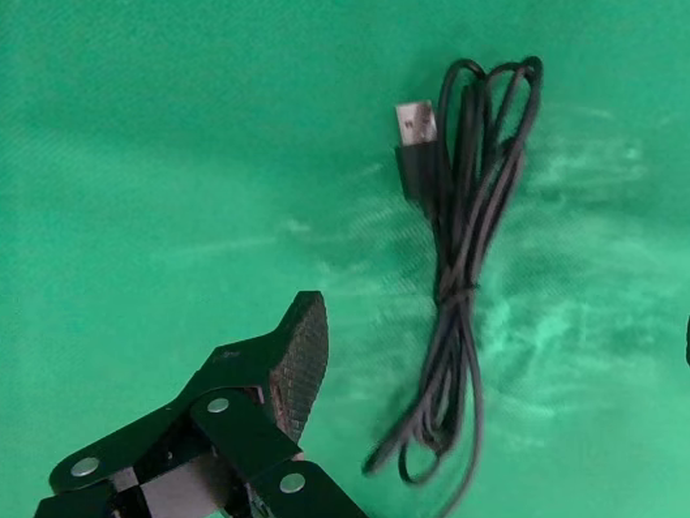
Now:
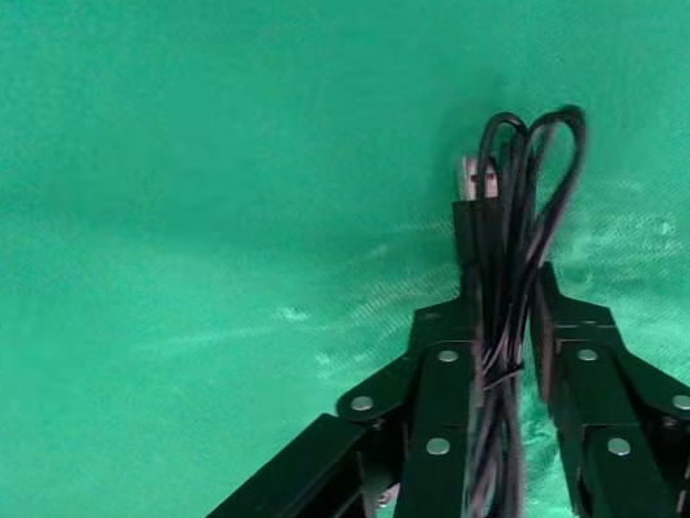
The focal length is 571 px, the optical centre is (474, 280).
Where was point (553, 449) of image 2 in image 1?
[530, 354]
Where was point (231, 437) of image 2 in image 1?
hidden
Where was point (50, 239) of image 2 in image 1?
[73, 155]
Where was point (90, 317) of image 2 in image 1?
[111, 228]
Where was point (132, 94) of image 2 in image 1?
[145, 20]
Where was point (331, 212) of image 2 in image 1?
[329, 133]
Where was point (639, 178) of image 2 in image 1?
[609, 106]
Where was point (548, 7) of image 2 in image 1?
out of view
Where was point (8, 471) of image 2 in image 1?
[41, 368]
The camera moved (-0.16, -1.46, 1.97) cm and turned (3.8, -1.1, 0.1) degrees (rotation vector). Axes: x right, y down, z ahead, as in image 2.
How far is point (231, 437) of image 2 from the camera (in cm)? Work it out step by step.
Same point in image 1: hidden, so can't triangulate
Estimated depth ≈ 17.0 cm
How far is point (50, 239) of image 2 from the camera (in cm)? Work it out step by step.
Same point in image 1: (73, 155)
Lens distortion: small
Corrected for the turn = (73, 155) rotated by (-3.8, 1.1, -0.1) degrees = (94, 196)
Parallax in x = 94 − 50 = 44 px
Pixels from centre = 94 − 474 = -380 px
Depth = (focal length × move right − pixels from centre × move ahead) ÷ parallax = (571 × (-0.16) − (-380) × 1.97) ÷ 44 = (-91.36 − (-748.6)) ÷ 44 = 657.24 ÷ 44 = 14.9 cm
